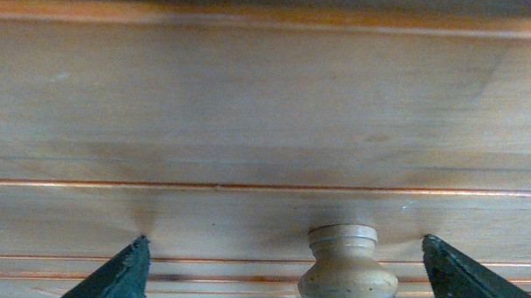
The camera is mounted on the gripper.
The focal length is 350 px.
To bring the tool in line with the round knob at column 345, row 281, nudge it right.
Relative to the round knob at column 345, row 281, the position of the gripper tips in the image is higher.
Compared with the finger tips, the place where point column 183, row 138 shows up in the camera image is higher.
